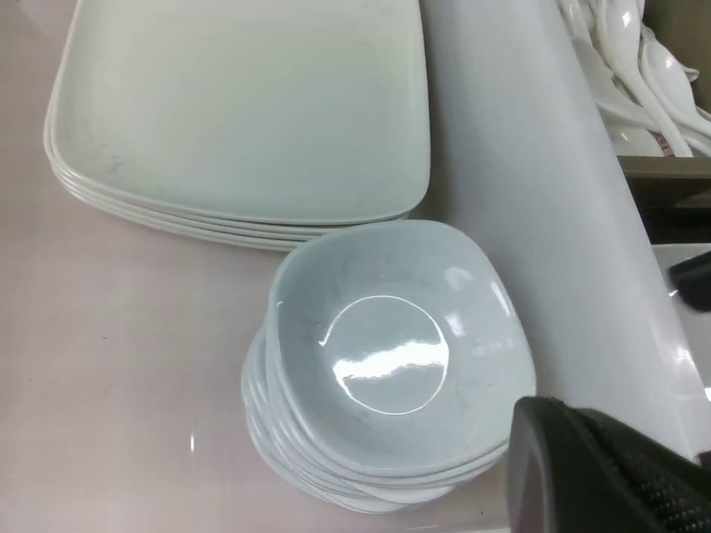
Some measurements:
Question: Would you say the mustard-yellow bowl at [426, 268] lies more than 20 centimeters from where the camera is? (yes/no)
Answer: no mustard-yellow bowl in view

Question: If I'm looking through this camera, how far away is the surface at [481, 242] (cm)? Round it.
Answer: 44

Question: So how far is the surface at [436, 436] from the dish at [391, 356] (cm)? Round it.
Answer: 5

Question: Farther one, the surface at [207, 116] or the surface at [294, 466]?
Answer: surface at [207, 116]

